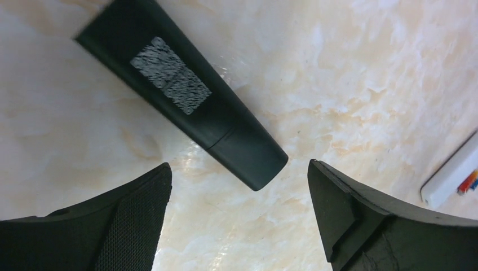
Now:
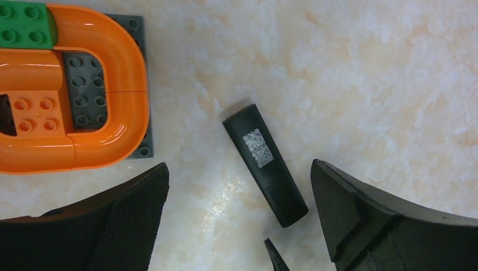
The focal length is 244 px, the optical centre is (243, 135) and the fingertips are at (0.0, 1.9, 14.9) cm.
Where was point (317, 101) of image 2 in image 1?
out of view
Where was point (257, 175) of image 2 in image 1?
[191, 129]
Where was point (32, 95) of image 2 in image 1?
out of view
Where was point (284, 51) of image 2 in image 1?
out of view
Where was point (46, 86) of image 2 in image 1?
out of view
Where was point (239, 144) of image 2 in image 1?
[132, 79]
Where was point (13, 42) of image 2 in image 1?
out of view
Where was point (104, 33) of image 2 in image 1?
out of view
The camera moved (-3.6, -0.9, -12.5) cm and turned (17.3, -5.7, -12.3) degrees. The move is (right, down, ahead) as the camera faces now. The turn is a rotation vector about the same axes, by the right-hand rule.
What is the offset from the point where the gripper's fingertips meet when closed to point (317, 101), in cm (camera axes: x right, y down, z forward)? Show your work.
In image 1: out of view, so can't triangulate
Depth ≈ 28.3 cm
Right of the camera = (x − centre x) × depth ÷ focal length = (317 − 243) × 28.3 ÷ 244 = 8.6 cm
Down from the camera = (y − centre y) × depth ÷ focal length = (101 − 135) × 28.3 ÷ 244 = -3.9 cm
From the fingertips = (right, down, depth) − fingertips = (8.6, -3.9, 28.3) − (0.0, 1.9, 14.9) = (8.6, -5.8, 13.4) cm
Would the fingertips close on that exact spot? no
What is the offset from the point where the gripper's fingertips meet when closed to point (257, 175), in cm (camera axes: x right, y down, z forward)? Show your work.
In image 1: (191, 129)
Lens distortion: small
Without the rotation = (191, 129) rotated by (-17.3, 5.7, 12.3) degrees = (209, 195)
Disparity in x = 209 − 257 = -48 px
Pixels from centre = 209 − 243 = -34 px
Depth = (focal length × move right − pixels from centre × move ahead) ÷ disparity = (244 × (-3.6) − (-34) × (-12.5)) ÷ (-48) = (-878.4 − 425) ÷ (-48) = -1303.4 ÷ (-48) = 27.2 cm
Right of the camera = (x − centre x) × depth ÷ focal length = (257 − 243) × 27.2 ÷ 244 = 1.6 cm
Down from the camera = (y − centre y) × depth ÷ focal length = (175 − 135) × 27.2 ÷ 244 = 4.5 cm
From the fingertips = (right, down, depth) − fingertips = (1.6, 4.5, 27.2) − (0.0, 1.9, 14.9) = (1.6, 2.6, 12.3) cm
Would the fingertips close on that exact spot? no
